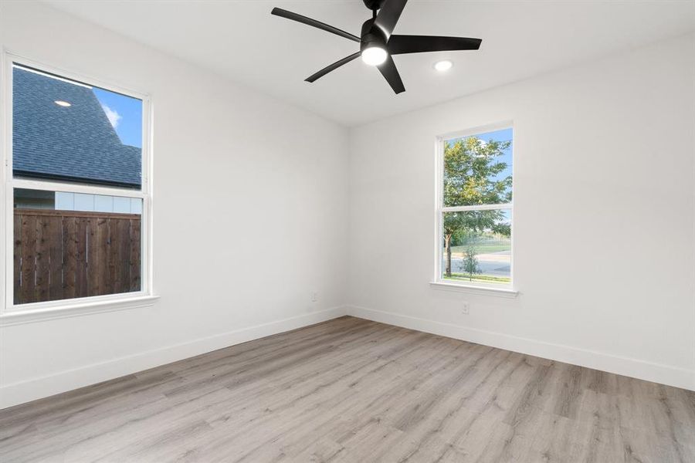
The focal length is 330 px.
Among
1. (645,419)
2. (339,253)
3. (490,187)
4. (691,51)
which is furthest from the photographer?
(339,253)

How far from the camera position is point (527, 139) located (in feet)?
11.0

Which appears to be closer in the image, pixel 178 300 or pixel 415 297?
pixel 178 300

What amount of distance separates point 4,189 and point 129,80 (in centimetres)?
121

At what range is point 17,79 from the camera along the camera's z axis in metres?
2.34

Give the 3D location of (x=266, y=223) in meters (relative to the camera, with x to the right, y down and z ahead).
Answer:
(-0.93, -0.09, 3.82)

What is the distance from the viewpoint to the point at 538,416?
2.18 meters

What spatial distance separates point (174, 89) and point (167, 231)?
1.29 meters

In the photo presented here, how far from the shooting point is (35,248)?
240cm

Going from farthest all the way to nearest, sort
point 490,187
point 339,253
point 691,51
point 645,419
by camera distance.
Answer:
point 339,253 > point 490,187 > point 691,51 > point 645,419

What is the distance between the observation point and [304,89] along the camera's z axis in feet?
12.0

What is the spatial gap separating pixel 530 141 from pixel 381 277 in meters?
2.37

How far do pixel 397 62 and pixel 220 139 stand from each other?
1.87m

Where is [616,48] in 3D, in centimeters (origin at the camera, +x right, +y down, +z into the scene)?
(227, -154, 281)

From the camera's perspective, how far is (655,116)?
274 centimetres

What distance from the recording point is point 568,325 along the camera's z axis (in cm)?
309

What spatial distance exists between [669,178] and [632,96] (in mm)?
752

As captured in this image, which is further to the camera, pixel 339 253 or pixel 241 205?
pixel 339 253

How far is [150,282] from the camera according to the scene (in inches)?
115

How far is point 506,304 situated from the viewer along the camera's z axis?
136 inches

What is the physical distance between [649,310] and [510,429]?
1737 mm

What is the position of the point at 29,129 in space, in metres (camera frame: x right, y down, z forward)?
(-2.26, -0.73, 2.38)

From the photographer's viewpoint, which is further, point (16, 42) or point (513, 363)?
point (513, 363)
